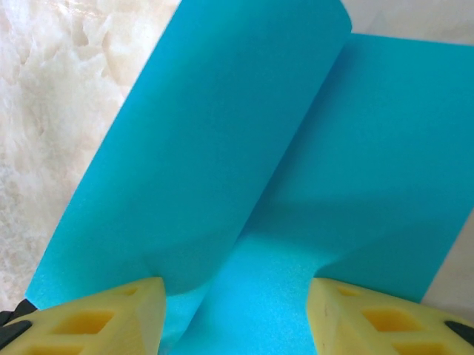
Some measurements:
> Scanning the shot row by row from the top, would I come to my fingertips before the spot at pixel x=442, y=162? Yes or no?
no
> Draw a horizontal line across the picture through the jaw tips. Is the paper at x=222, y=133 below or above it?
above
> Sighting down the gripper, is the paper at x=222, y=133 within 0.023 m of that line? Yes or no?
no
